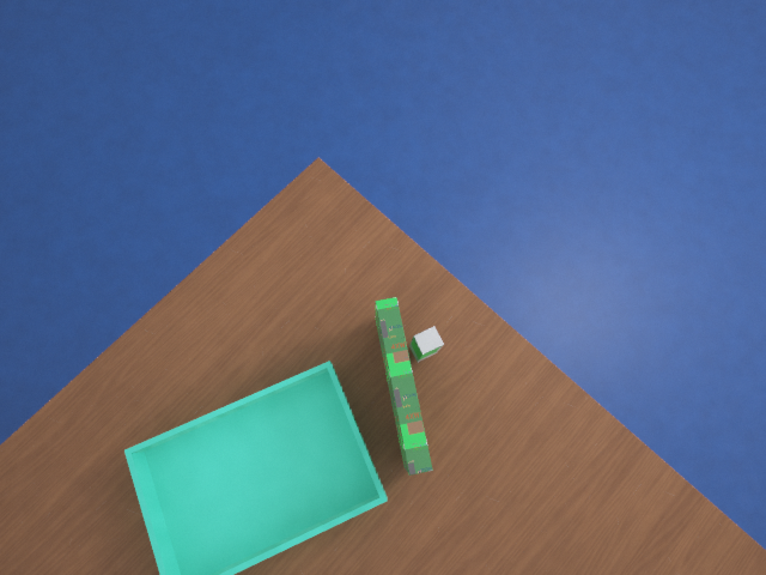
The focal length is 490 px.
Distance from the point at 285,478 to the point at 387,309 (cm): 31 centimetres
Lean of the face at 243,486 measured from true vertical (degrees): 90 degrees
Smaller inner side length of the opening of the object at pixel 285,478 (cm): 20 centimetres
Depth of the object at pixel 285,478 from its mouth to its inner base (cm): 4 centimetres
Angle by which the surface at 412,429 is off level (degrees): 0 degrees
